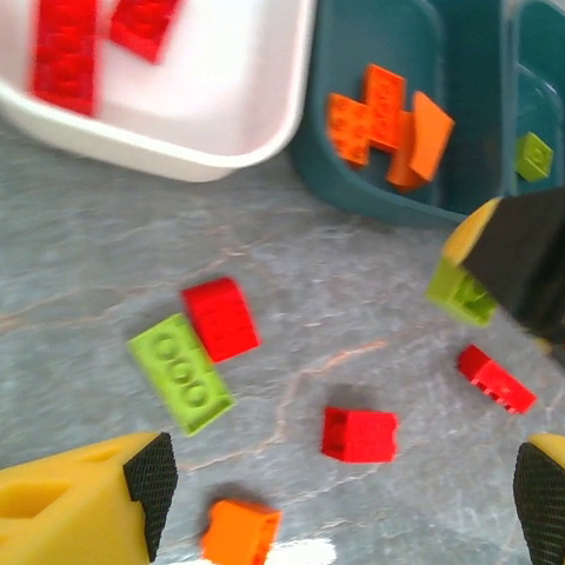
> If the camera rolled a half turn around its lens axis, which side of the image would the lime oblong brick at (171, 353) be on, left or right?
Right
> Is the pixel column number of the lime oblong brick at (171, 353) lower than that of the image's centre column?
Yes
